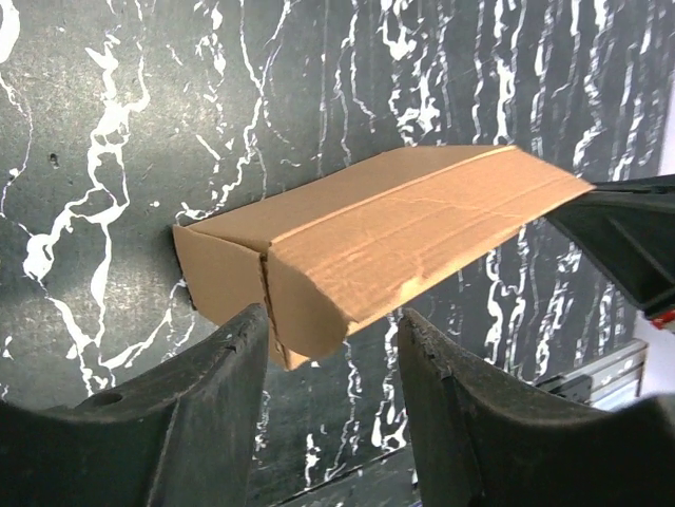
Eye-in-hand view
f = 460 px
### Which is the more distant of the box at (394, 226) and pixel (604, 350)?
That would be pixel (604, 350).

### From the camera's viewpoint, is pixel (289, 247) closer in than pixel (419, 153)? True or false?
true

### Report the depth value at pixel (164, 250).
Looks like 24.0 cm.

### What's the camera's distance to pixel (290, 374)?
30.4 cm.

